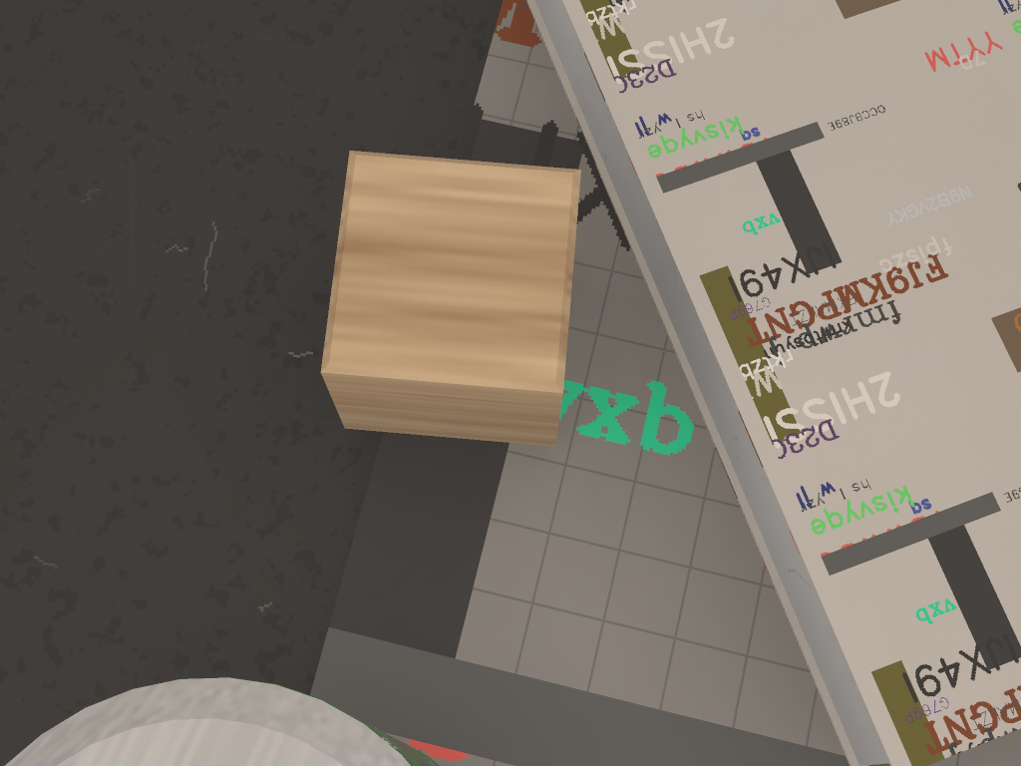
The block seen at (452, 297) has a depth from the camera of 241 mm.
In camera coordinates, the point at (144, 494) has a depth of 275 mm.
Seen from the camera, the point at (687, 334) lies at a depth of 273 mm.
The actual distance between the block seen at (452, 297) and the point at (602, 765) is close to 90 mm.
